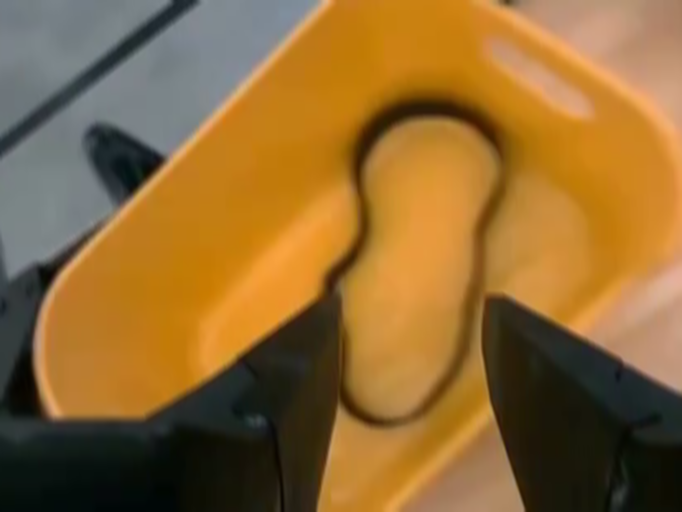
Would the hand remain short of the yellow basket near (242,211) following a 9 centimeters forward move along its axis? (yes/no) yes
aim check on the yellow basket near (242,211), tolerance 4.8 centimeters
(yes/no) no
